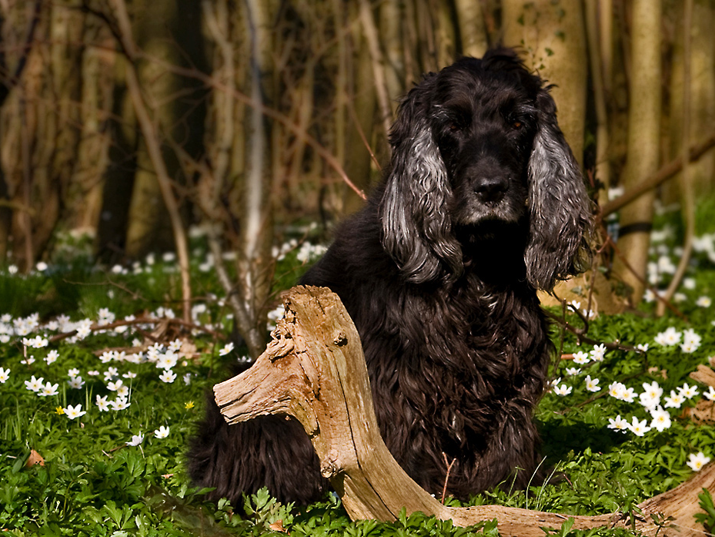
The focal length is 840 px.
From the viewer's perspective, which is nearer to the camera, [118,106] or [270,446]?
[270,446]

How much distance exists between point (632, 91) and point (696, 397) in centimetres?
344

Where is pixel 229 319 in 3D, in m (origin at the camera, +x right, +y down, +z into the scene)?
(-0.96, 0.38, 6.34)

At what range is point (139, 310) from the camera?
21.0 ft

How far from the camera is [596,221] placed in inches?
187

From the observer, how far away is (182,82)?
11743 millimetres

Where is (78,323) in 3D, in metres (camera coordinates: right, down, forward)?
(-1.82, 0.36, 5.51)

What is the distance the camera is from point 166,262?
31.2 ft

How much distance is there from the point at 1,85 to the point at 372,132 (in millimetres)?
4408

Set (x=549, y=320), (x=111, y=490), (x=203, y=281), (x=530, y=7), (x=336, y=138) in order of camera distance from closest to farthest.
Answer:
(x=111, y=490) → (x=549, y=320) → (x=530, y=7) → (x=203, y=281) → (x=336, y=138)

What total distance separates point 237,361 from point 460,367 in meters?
1.16

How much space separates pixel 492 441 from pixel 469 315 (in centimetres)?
56

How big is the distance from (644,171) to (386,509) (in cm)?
461

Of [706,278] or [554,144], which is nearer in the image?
[554,144]

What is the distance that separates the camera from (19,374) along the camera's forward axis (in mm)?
4606

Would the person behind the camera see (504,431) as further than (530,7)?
No

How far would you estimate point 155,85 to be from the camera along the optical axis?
10431 mm

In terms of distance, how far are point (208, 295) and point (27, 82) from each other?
591 cm

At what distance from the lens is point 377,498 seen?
113 inches

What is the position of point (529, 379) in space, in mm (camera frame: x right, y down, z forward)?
(741, 476, 3627)

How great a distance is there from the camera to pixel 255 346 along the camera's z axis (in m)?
4.88

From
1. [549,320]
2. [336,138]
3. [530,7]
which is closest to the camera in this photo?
[549,320]

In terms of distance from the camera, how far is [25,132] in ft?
31.2
